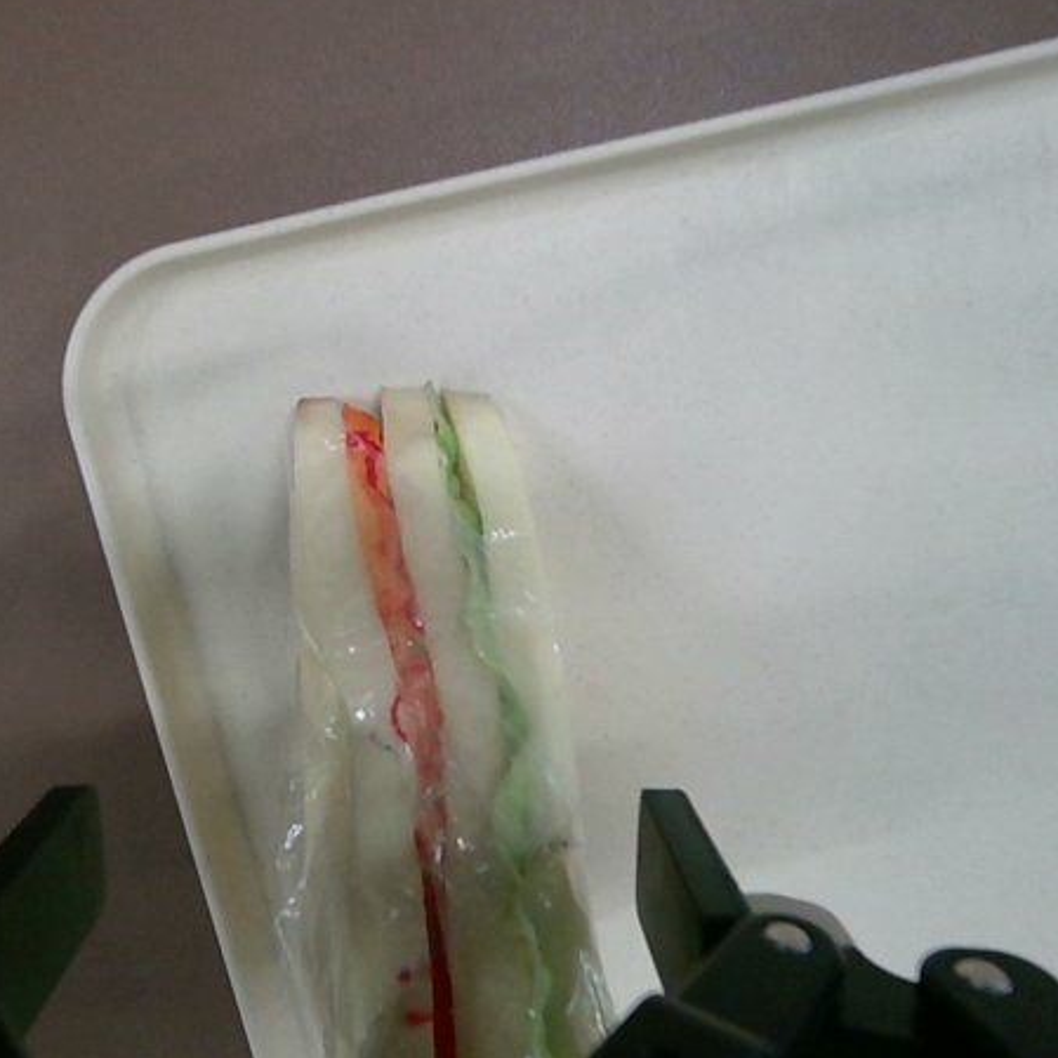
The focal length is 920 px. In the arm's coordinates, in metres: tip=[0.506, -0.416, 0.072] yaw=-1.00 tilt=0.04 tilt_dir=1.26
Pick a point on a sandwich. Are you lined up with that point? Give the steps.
Sandwich: pixel (437, 759)
Where the gripper would land: (376, 802)
Error right in the picture ≈ 0.011 m
Error up in the picture ≈ 0.008 m
Picture right, in the arm's axes = (cos(yaw), sin(yaw)) = (cos(-1.00), sin(-1.00)) = (0.540, -0.841)
Picture up, in the arm's axes = (-sin(yaw), cos(yaw)) = (0.841, 0.540)
Move = error right · picture right + error up · picture up = 0.011 · (0.540, -0.841) + 0.008 · (0.841, 0.540) = (0.013, -0.005) m
New position = tip + move = (0.506, -0.416) + (0.013, -0.005) = (0.519, -0.421) m
Distance to move = √(0.013² + (-0.005)²) = 0.014 m
Lined up (within 0.02 m)? 0.014 < 0.02, so yes
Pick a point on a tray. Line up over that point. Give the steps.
Tray: pixel (863, 404)
Where the gripper would land: (376, 802)
Error right in the picture ≈ 0.112 m
Error up in the picture ≈ 0.068 m
Picture right, in the arm's axes = (cos(yaw), sin(yaw)) = (cos(-1.00), sin(-1.00)) = (0.540, -0.841)
Picture up, in the arm's axes = (-sin(yaw), cos(yaw)) = (0.841, 0.540)
Move = error right · picture right + error up · picture up = 0.112 · (0.540, -0.841) + 0.068 · (0.841, 0.540) = (0.118, -0.057) m
New position = tip + move = (0.506, -0.416) + (0.118, -0.057) = (0.624, -0.473) m
Distance to move = √(0.118² + (-0.057)²) = 0.131 m
Lined up to begin with (within 0.02 m)? 0.131 ≥ 0.02, so no
